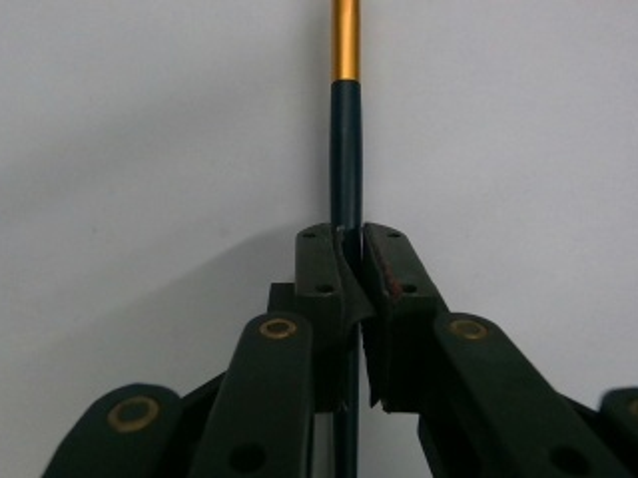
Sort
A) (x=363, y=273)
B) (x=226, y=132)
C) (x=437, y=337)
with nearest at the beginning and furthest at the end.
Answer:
(x=437, y=337), (x=363, y=273), (x=226, y=132)

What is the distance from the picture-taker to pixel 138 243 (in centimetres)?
10.7

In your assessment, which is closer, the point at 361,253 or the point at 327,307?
the point at 327,307

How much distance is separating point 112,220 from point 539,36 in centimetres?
13.5

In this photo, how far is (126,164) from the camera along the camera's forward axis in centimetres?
10.9

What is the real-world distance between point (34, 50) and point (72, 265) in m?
0.057

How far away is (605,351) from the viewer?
12.4 cm

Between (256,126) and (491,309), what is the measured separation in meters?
0.081

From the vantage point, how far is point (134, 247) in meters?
0.107

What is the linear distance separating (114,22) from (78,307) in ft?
0.248

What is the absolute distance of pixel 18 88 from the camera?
0.108m

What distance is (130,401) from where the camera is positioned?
0.057 m

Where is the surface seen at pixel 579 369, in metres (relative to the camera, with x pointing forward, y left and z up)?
(0.121, -0.072, -0.036)

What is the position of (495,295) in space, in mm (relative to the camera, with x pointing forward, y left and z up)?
(120, -48, -16)

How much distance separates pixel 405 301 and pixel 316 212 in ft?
0.155

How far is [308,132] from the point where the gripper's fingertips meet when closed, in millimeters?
38

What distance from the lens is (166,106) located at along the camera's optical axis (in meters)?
0.113

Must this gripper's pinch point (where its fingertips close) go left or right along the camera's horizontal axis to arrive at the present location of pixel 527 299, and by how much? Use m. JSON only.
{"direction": "right", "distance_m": 0.052}

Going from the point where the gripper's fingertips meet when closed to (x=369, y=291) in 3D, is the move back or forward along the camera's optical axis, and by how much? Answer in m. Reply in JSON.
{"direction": "back", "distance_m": 0.026}

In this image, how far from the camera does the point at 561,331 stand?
122 millimetres

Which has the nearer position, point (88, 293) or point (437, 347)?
point (437, 347)

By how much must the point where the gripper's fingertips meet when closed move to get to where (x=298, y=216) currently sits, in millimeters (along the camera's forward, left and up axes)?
(1, 12, 14)

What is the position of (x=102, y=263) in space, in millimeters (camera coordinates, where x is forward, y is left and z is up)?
(105, 54, -6)

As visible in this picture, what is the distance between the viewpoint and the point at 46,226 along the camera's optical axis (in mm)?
104

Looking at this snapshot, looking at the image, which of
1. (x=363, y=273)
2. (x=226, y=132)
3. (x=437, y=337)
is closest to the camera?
(x=437, y=337)

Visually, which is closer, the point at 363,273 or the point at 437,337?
the point at 437,337

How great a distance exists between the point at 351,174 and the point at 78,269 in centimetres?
7.0
